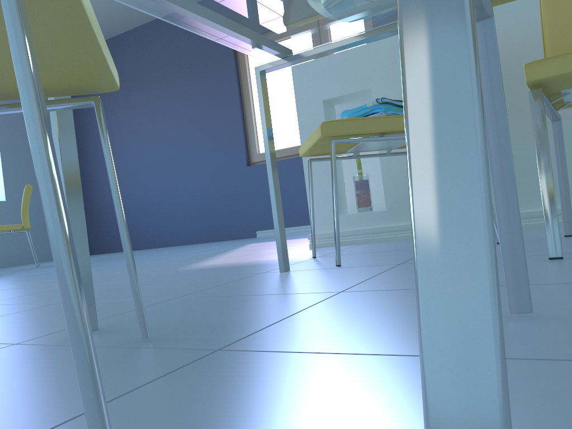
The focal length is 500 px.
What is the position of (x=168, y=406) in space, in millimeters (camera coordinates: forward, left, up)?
(398, 94, -154)

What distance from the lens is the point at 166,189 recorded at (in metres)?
5.48

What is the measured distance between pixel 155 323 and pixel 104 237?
5.60m

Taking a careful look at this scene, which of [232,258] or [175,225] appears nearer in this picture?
[232,258]

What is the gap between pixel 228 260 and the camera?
2090 mm

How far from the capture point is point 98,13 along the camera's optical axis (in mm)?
5133

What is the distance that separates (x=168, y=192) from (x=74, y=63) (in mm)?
5032

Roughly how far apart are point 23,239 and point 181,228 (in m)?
1.75

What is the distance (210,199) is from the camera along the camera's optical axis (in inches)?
204

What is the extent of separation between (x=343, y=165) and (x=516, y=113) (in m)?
0.83

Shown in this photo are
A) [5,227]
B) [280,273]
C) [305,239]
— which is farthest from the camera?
[5,227]

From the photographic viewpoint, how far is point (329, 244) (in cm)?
210

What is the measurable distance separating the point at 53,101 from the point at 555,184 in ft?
5.28

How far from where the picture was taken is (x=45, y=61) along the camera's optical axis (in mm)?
530

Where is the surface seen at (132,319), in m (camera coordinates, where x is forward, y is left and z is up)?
(0.85, 0.26, -0.18)

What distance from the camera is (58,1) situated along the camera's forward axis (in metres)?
0.41

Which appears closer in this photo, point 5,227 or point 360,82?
point 360,82

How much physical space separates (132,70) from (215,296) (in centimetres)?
523

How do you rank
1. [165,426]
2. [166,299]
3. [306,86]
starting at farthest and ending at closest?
[306,86] → [166,299] → [165,426]

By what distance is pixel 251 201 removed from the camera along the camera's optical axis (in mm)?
4935

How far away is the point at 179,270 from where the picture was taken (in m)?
1.86

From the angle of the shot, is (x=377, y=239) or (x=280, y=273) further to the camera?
(x=377, y=239)

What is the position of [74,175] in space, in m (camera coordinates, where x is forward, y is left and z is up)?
(0.78, 0.33, 0.06)
